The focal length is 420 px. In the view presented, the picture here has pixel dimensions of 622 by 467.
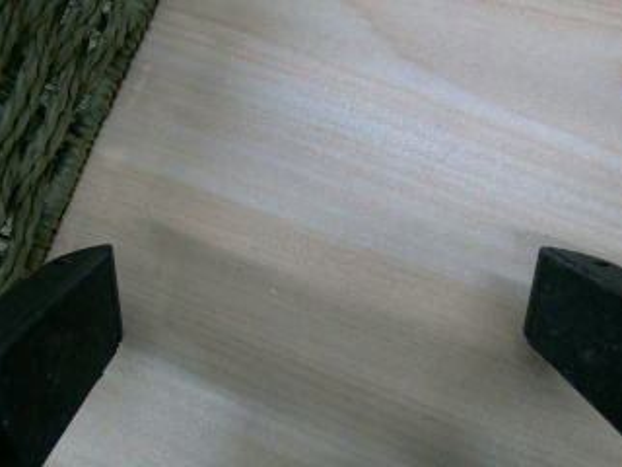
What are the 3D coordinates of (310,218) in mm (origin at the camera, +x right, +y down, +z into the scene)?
(-1, -4, 117)

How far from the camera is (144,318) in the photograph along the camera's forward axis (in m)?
0.116

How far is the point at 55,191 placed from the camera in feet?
0.368

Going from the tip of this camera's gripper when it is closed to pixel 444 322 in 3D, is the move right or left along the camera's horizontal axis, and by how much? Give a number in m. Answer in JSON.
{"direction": "right", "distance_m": 0.032}

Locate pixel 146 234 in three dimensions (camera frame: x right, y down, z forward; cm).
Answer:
(-4.7, 0.0, 11.9)

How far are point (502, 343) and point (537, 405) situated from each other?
0.054 feet

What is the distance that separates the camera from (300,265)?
0.115 meters

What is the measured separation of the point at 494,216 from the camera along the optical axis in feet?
0.374

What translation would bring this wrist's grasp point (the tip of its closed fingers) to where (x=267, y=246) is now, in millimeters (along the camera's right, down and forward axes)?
(-14, -3, 4)

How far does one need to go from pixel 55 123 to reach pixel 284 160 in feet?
0.196

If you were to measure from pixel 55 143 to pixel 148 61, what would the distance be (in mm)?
40

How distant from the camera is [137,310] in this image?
0.116m

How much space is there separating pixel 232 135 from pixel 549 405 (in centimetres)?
10.9

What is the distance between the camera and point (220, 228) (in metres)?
0.118

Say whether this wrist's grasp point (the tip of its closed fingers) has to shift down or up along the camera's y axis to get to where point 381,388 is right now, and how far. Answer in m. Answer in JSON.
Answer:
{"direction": "down", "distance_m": 0.033}

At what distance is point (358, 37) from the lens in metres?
0.123

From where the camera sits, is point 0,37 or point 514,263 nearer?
point 0,37

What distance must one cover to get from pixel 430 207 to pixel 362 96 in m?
0.037

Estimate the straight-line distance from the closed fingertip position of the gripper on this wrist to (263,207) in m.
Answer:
0.021

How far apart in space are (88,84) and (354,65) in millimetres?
74

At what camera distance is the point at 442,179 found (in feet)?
0.381

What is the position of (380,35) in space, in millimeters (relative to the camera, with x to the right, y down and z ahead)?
(20, -57, 123)

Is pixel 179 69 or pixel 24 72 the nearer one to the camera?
pixel 24 72

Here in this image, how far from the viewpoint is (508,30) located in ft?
0.397

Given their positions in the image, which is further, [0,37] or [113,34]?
[113,34]
